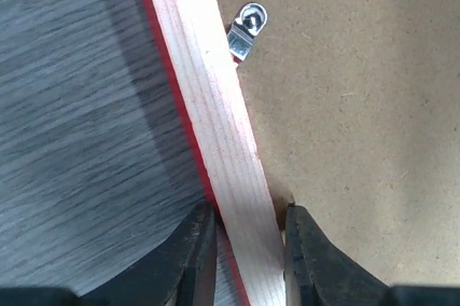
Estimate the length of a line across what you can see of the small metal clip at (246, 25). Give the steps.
Physical size ≈ 1.6 cm
Edges: (231, 53), (259, 4)
Size in the image = √((259 − 231)² + (53 − 4)²) = 56 px
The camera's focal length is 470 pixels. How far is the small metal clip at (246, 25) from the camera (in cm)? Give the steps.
Distance from the camera = focal length × physical size ÷ size in the image = 470 × 1.6 ÷ 56 = 13.4 cm
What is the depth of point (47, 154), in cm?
12.8
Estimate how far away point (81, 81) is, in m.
0.125
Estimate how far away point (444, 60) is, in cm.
15.5
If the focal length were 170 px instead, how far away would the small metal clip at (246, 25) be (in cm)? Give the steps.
Distance from the camera = focal length × physical size ÷ size in the image = 170 × 1.6 ÷ 56 = 4.9 cm
